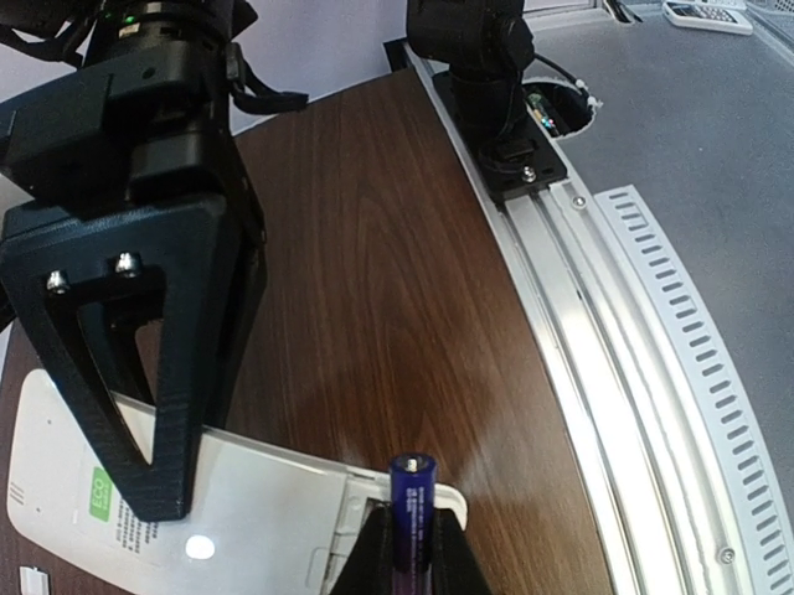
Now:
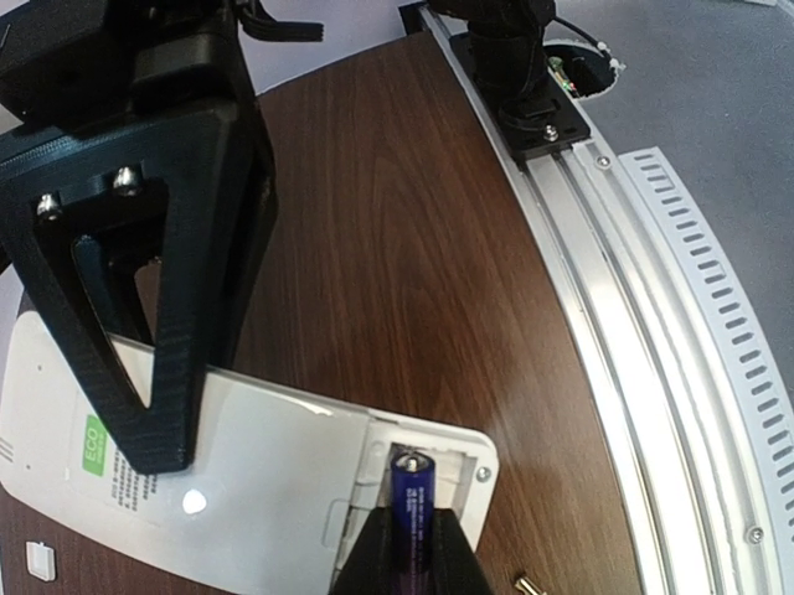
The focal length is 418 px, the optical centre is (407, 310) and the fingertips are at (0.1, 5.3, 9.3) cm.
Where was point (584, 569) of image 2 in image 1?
[561, 591]
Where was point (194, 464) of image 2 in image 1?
[190, 513]
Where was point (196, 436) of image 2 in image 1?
[193, 490]
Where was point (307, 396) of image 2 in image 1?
[291, 453]
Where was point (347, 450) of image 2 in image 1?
[328, 504]
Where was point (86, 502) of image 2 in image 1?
[91, 543]
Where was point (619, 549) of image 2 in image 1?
[595, 572]
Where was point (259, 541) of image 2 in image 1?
[251, 582]
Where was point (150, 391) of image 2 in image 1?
[152, 449]
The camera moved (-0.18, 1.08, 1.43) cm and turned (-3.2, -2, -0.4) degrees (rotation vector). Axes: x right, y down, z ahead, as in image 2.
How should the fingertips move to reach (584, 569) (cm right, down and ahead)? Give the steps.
Same point in image 1: (561, 591)
Lens distortion: too large to triangulate
Depth by eye ≈ 18.8 cm
Right of the camera ≈ 9.8 cm
Down from the camera ≈ 14.5 cm
Offset = (right, down, depth) - fingertips = (9.8, 14.5, 18.8) - (0.1, 5.3, 9.3) = (9.7, 9.2, 9.5) cm
Between the fingers? no
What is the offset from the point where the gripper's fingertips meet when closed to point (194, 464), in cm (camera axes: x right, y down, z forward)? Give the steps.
Same point in image 1: (190, 513)
Lens distortion: too large to triangulate
Depth by eye ≈ 8.2 cm
Right of the camera ≈ -4.8 cm
Down from the camera ≈ 3.5 cm
Offset = (right, down, depth) - fingertips = (-4.8, 3.5, 8.2) - (0.1, 5.3, 9.3) = (-4.9, -1.8, -1.1) cm
Between the fingers? no
